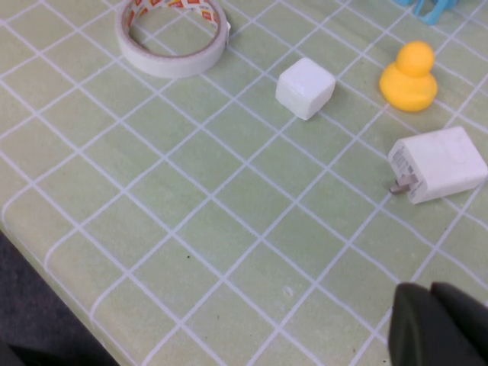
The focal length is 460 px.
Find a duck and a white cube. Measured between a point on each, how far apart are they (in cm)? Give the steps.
Duck: at (407, 81), depth: about 38.5 cm
White cube: at (306, 85), depth: about 37.1 cm
Difference in the image plane: about 8.6 cm
Depth difference = 38.5 - 37.1 = 1.4 cm
Straight-line distance = sqrt(difference in the image plane^2 + depth difference^2) = sqrt(8.6^2 + 1.4^2) = 8.7 cm
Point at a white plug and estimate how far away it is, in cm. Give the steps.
Location: (436, 164)
Opposite edges: (428, 132), (443, 195)
Size in pixels = sqrt((443 - 428)^2 + (195 - 132)^2) = 65 px
Real size: about 4.9 cm
Distance from the camera = focal length * real size / size in pixels = 460 * 4.9 / 65 = 34.7 cm
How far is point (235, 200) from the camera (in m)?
0.35
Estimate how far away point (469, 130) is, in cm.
39.7
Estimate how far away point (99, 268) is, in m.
0.31
